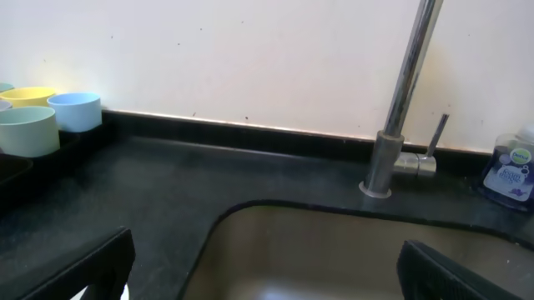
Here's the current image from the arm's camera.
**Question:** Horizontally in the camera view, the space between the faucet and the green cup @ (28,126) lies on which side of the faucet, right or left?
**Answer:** left

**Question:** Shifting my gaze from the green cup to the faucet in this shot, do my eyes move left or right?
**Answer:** right

